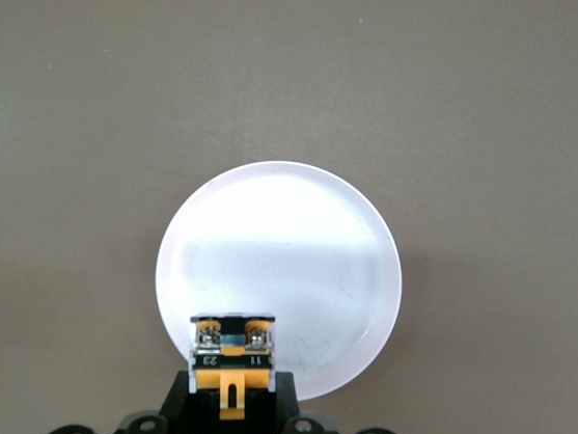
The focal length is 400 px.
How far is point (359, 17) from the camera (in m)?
0.289
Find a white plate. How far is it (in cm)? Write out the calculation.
Location: (276, 238)
Endpoints: (166, 231), (395, 315)
Size in the image = √((395 − 166)² + (315 − 231)²) = 244 px
Actual size ≈ 18.3 cm
Depth = focal length × actual size ÷ size in the image = 400 × 18.3 ÷ 244 = 30.0 cm
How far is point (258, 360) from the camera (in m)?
0.140
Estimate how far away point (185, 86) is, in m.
0.308
